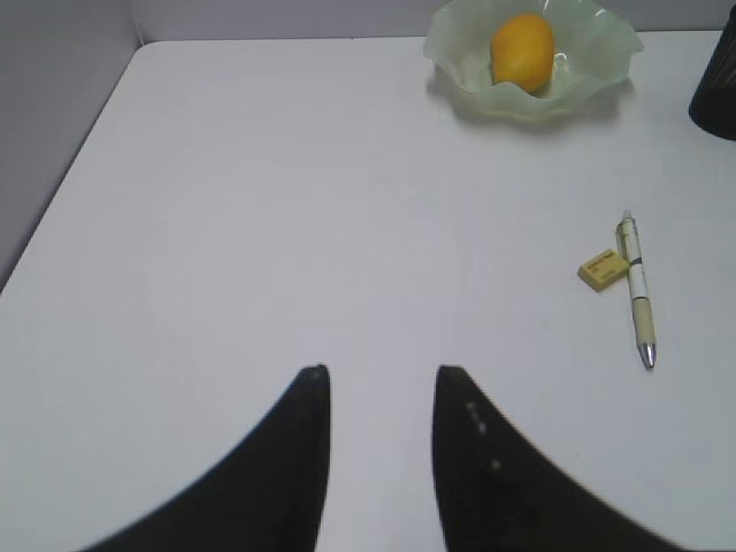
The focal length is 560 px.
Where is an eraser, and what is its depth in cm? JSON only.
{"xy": [602, 270], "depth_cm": 42.6}
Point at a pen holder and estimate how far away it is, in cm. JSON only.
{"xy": [711, 109], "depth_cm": 53.4}
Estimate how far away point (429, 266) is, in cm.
44.8
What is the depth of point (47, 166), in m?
0.515
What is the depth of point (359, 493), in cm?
33.5
